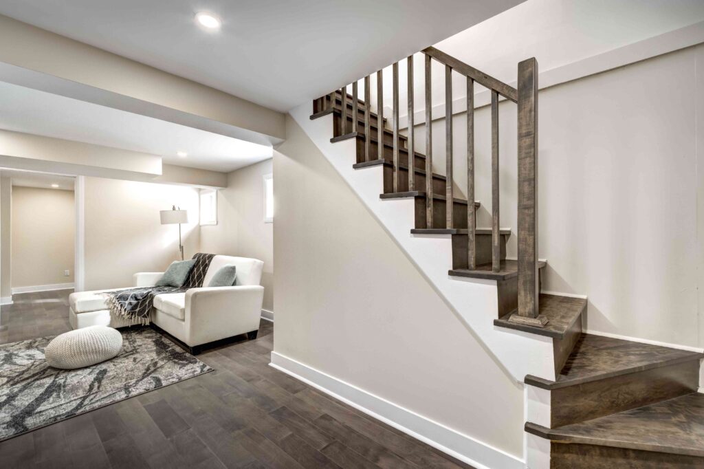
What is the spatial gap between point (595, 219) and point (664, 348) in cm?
74

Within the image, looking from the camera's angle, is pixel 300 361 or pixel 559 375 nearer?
pixel 559 375

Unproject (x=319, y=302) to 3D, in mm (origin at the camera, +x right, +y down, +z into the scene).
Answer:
(-258, 541, 2418)

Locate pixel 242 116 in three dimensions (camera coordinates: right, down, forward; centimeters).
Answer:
(-85, -91, 236)

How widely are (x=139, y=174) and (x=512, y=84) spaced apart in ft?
15.4

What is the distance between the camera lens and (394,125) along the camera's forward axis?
1.88 meters

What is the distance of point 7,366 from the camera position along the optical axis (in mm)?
2785

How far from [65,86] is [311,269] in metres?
1.85

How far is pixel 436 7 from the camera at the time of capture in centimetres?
138

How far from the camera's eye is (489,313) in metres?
1.49

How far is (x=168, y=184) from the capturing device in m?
5.55

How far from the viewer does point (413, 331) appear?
1848mm

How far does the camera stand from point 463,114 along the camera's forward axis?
227cm

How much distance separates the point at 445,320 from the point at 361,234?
0.78 m

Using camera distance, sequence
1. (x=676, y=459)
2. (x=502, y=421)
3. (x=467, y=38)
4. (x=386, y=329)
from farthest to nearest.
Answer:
1. (x=467, y=38)
2. (x=386, y=329)
3. (x=502, y=421)
4. (x=676, y=459)

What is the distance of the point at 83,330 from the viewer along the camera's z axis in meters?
2.88

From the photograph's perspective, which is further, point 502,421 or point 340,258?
point 340,258

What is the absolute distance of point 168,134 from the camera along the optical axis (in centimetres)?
353

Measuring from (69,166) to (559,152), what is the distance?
16.9 feet

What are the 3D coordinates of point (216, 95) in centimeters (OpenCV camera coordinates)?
(-98, -100, 221)

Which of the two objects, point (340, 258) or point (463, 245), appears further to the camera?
point (340, 258)

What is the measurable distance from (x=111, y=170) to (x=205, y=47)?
3.37 metres

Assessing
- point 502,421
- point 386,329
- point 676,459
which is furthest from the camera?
point 386,329
